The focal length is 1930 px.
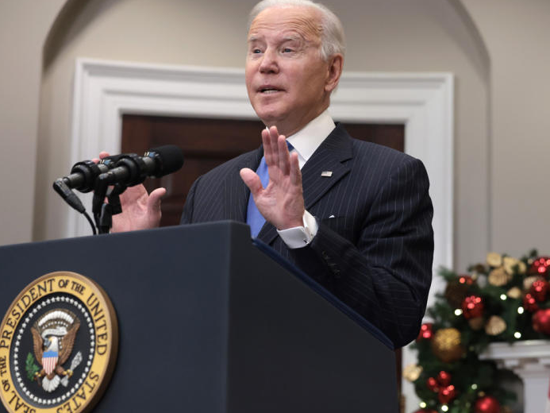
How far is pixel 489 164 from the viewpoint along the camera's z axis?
9645 millimetres

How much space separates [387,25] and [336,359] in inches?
295

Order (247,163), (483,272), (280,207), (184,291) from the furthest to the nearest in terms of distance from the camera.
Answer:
(483,272)
(247,163)
(280,207)
(184,291)

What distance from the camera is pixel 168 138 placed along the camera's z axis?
31.9ft

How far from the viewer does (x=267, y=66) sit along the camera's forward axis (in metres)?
3.98

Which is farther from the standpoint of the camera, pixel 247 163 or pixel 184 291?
pixel 247 163

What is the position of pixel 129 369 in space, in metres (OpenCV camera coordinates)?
(-0.18, 0.20, 2.36)

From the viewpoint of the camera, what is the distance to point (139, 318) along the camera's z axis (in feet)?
7.82

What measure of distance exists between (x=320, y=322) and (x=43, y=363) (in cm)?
38

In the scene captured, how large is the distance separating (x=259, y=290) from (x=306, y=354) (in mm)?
169

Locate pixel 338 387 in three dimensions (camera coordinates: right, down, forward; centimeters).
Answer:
(9, 25, 261)

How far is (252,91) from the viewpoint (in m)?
3.98

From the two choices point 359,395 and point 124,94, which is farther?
point 124,94

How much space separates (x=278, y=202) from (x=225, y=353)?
2.22 ft

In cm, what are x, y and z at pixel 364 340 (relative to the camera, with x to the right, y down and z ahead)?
(13, 19, 277)

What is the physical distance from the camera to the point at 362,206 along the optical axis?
352 cm

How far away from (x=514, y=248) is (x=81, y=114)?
2213 millimetres

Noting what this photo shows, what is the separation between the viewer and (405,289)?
10.7ft

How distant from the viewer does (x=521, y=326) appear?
854 cm

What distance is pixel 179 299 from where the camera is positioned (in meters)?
2.35

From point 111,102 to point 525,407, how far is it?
262 centimetres

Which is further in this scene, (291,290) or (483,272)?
(483,272)

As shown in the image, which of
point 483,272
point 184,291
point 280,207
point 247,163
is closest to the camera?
point 184,291
